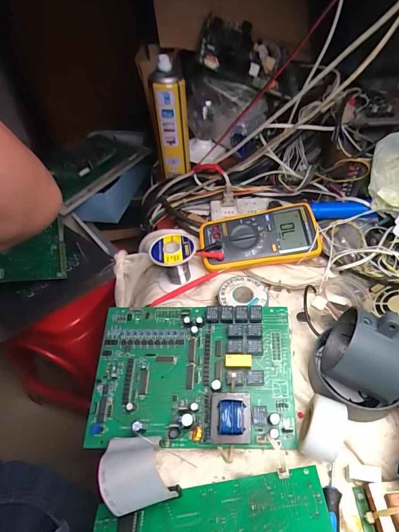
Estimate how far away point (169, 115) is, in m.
0.588
